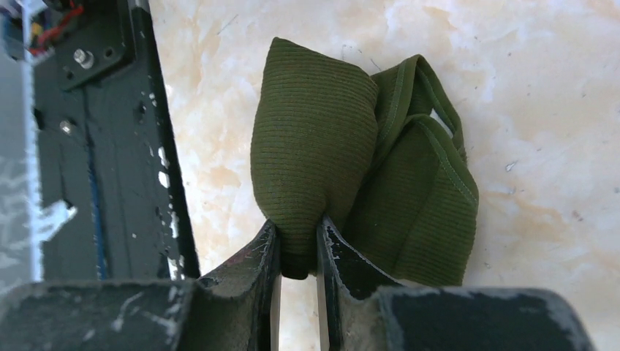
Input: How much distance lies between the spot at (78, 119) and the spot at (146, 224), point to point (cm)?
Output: 10.8 centimeters.
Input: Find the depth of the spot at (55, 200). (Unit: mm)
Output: 232 millimeters.
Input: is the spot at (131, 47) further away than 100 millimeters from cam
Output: Yes.
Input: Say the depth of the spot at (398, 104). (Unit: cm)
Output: 14.9 centimeters.
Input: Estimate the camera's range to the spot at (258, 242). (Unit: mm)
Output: 106 millimeters.
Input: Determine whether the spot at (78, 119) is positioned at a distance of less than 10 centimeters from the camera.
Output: No.
